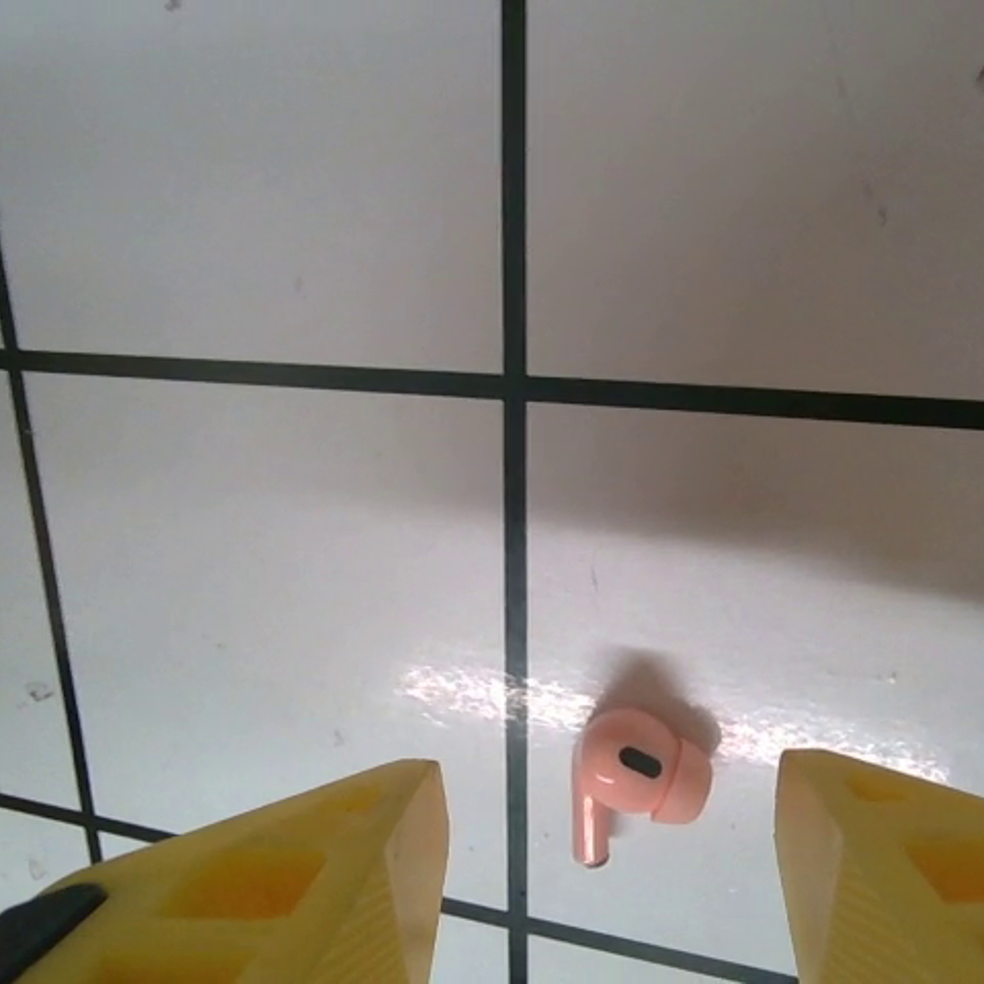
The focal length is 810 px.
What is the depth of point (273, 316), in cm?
13.3
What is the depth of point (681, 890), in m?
0.140
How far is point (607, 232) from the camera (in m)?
0.115
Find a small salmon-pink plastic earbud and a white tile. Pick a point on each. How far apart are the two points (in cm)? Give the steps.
Small salmon-pink plastic earbud: at (634, 767), depth ≈ 12.9 cm
White tile: at (242, 179), depth ≈ 12.8 cm
Difference across the image ≈ 11.3 cm
Depth difference = 12.9 - 12.8 = 0.1 cm
Total distance = √(difference across the image² + depth difference²) = √(11.3² + 0.1²) = 11.3 cm
